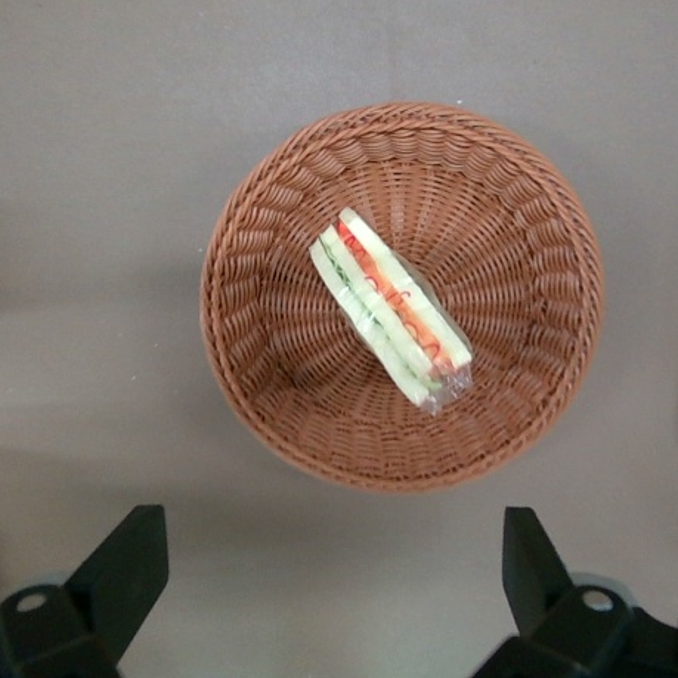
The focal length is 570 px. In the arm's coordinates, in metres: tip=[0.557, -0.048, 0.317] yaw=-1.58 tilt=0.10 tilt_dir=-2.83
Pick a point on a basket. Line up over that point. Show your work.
Basket: pixel (452, 189)
Spot straight below the gripper: (350, 320)
Gap right in the picture: about 0.078 m
Gap up in the picture: about 0.083 m
Picture right, in the arm's axes = (cos(yaw), sin(yaw)) = (cos(-1.58), sin(-1.58)) = (-0.009, -1.000)
Picture up, in the arm's axes = (-sin(yaw), cos(yaw)) = (1.000, -0.009)
Move = gap right * picture right + gap up * picture up = 0.078 * (-0.009, -1.000) + 0.083 * (1.000, -0.009) = (0.082, -0.079) m
New position = tip + move = (0.557, -0.048) + (0.082, -0.079) = (0.639, -0.127) m
Length of the move = sqrt(0.082^2 + (-0.079)^2) = 0.114 m
Lined up to begin with (within 0.02 m)? 0.114 >= 0.02, so no
